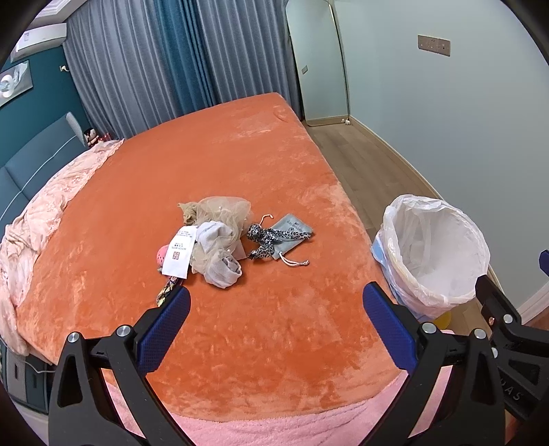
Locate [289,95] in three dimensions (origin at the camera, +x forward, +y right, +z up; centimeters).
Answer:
(179.7, 13.6, 125.5)

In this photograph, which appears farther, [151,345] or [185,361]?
[185,361]

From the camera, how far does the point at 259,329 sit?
0.294 m

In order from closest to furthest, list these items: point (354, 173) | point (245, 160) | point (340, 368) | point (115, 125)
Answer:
point (340, 368) → point (245, 160) → point (354, 173) → point (115, 125)

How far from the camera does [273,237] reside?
0.392 m

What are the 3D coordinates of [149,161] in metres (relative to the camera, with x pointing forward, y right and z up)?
(0.884, -0.628, 0.310)

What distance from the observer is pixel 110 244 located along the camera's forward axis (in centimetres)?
50.3

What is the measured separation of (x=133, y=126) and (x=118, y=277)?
83.57 inches

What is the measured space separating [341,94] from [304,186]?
75.47 inches

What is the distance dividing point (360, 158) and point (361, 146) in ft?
0.677

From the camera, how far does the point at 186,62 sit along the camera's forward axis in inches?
55.06

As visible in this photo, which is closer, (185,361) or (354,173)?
(185,361)

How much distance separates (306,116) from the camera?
1979 millimetres

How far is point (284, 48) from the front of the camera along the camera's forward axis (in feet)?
4.828

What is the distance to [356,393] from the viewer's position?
204mm

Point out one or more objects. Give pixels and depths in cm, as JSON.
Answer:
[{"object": "orange bed cover", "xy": [240, 154], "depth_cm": 70.4}]

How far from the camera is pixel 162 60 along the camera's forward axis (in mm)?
1337

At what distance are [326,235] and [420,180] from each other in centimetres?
114.3
